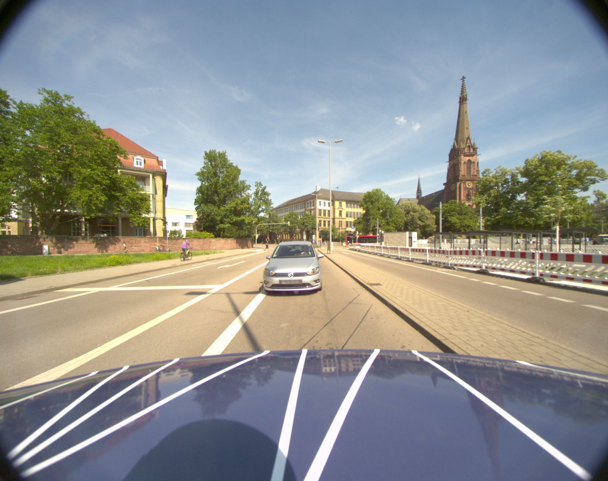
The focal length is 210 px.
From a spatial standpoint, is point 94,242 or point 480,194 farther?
point 480,194

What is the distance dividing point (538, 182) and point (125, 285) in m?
72.2

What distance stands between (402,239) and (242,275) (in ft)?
83.1

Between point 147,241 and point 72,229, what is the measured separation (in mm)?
17133

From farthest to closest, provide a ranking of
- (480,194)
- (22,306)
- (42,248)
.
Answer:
1. (480,194)
2. (42,248)
3. (22,306)

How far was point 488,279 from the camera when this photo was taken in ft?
30.6

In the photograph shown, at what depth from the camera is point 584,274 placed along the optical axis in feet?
39.5

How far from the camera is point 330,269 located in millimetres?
12092

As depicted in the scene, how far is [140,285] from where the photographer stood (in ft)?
30.3

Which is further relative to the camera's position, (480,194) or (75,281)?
(480,194)

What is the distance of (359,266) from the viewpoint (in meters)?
12.5

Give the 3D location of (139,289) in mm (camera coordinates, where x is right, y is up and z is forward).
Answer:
(-6411, -1802, 8281)

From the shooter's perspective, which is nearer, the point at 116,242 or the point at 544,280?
the point at 544,280

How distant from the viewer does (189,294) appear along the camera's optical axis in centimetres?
731

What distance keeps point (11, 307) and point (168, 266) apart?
9.02 metres

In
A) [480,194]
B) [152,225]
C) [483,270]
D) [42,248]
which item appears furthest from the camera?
[480,194]

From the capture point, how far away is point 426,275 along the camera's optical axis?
33.6ft

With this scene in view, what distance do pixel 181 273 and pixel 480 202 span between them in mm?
66716

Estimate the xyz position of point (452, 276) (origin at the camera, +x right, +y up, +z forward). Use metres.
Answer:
(6.85, -1.56, 9.95)

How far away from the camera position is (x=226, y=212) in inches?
1848

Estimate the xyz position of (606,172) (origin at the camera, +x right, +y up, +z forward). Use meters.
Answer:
(55.58, 12.96, 39.44)

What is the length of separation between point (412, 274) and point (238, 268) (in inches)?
408

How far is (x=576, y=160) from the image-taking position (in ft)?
141
